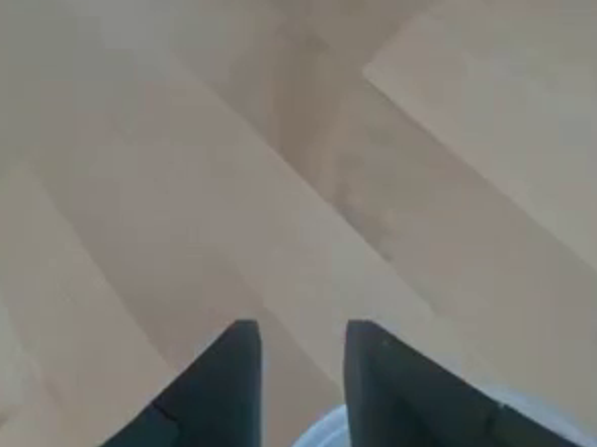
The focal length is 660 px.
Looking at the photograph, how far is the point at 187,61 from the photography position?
31.2cm

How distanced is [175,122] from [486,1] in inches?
5.58

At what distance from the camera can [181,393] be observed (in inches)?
2.95

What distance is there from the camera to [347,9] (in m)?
0.296

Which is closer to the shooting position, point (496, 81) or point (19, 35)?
point (496, 81)

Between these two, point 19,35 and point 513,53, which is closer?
point 513,53

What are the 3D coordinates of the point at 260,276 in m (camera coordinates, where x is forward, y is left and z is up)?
(0.263, 0.016, -0.021)

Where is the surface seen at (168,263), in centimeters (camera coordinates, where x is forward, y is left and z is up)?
(27.7, 5.6, -1.7)

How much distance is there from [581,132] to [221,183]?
14.0cm

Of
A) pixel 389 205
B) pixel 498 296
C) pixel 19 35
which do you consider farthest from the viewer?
pixel 19 35

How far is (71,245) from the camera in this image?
294mm

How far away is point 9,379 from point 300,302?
137mm

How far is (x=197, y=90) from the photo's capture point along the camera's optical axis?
0.305 metres

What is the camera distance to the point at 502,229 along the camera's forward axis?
244mm

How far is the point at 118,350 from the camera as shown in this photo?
0.269m

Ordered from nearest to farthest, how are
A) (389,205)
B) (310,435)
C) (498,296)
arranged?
(310,435) < (498,296) < (389,205)

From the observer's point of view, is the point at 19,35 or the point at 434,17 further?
the point at 19,35

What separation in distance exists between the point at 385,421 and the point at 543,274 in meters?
0.167

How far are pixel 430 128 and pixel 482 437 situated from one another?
0.209 meters

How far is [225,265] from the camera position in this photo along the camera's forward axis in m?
0.269

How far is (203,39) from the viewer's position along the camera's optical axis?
31.4 cm

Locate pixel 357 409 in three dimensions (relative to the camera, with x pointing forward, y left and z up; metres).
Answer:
(0.096, -0.008, -0.027)

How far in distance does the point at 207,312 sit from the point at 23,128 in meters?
0.150
